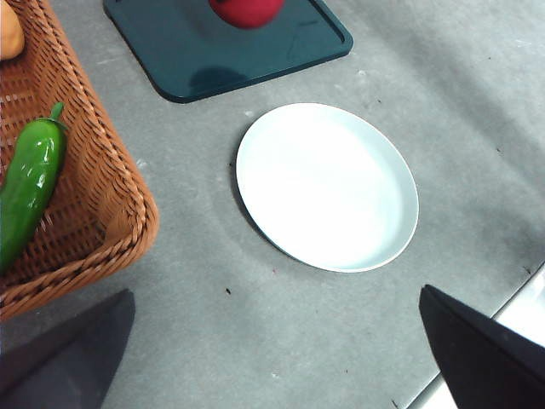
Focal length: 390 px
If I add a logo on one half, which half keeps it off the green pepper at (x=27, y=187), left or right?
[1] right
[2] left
1
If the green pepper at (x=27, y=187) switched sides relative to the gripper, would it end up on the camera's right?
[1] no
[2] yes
2
